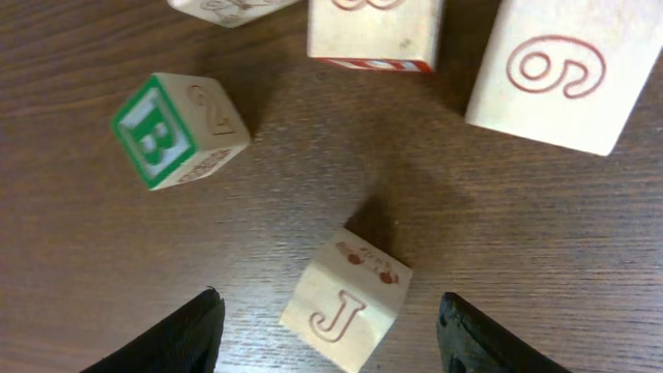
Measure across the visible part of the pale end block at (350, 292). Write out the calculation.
True size ≈ 3.9 cm
Edge pixels: (314, 347), (379, 251)
Apparent size = √((379 - 314)² + (347 - 251)²) = 116 px
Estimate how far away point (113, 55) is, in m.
0.155
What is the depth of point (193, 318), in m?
0.076
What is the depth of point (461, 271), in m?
0.118
